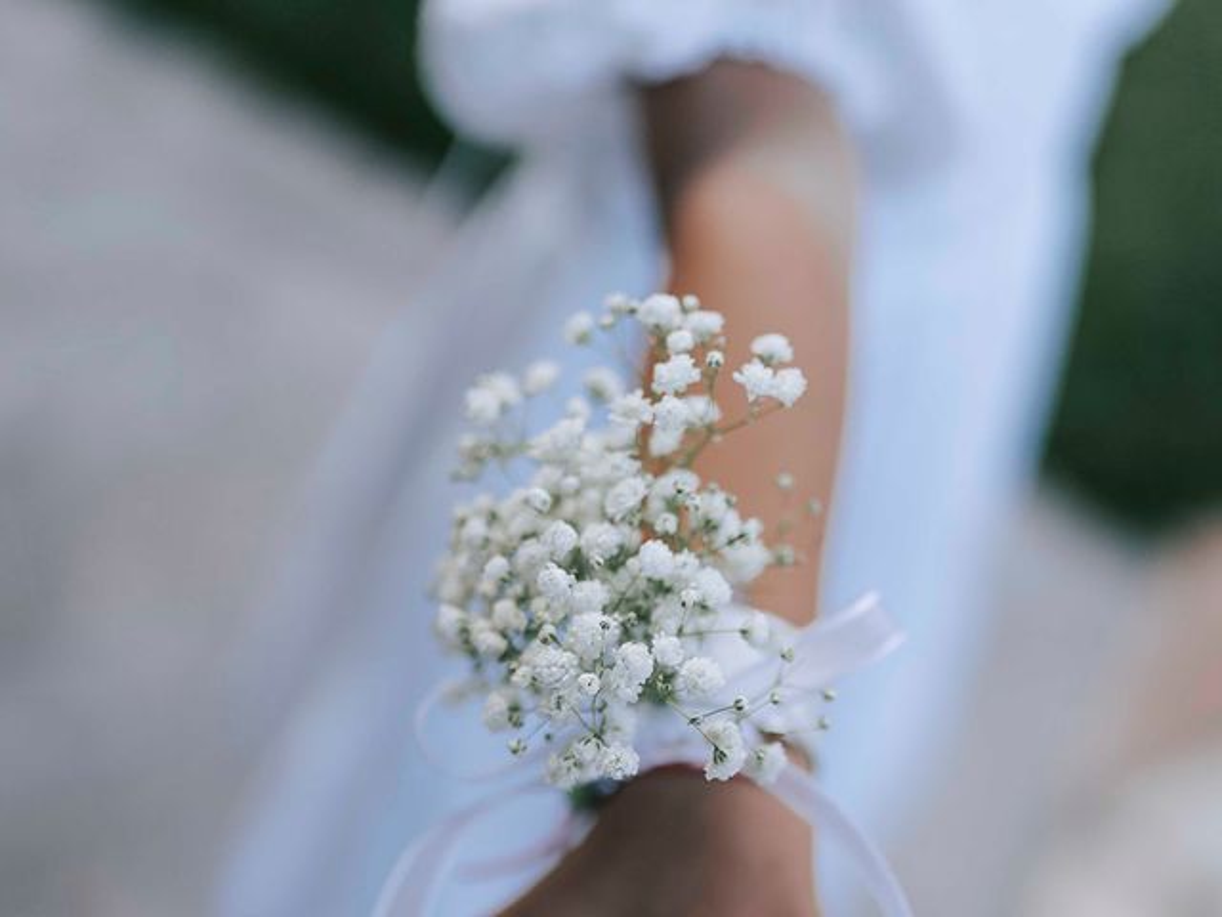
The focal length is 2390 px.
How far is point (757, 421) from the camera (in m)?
0.635
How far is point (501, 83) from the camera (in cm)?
80.2
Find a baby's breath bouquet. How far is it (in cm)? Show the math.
Pixel: (615, 551)
Endpoints: (596, 780), (638, 302)
Size in pixels = √((638 − 596)² + (780 − 302)²) = 480 px
True size ≈ 11.5 cm
Distance from the camera = focal length × true size ÷ size in pixels = 2390 × 11.5 ÷ 480 = 57.3 cm
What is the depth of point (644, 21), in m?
0.738
